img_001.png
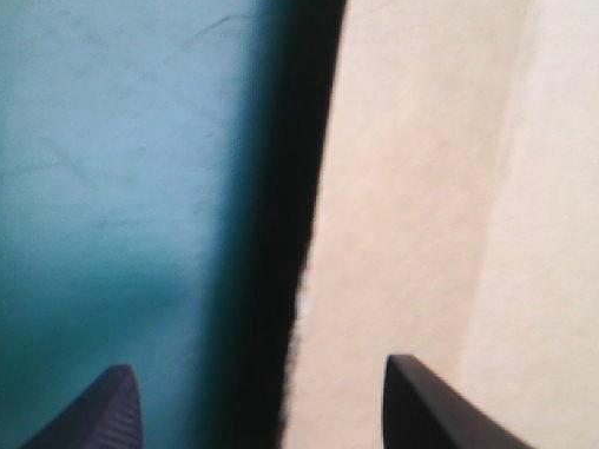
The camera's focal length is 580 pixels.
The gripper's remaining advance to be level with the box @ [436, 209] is 10 cm.
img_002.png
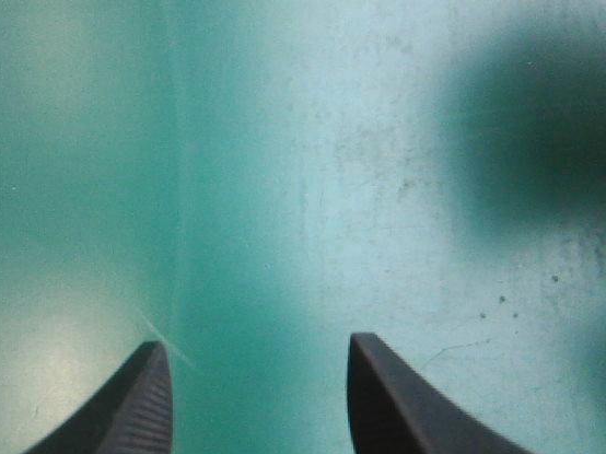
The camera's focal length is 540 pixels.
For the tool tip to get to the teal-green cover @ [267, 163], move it 1 cm to the right, 0 cm up and 20 cm forward.
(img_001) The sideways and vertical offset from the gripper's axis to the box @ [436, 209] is 6 cm to the right and 1 cm up.
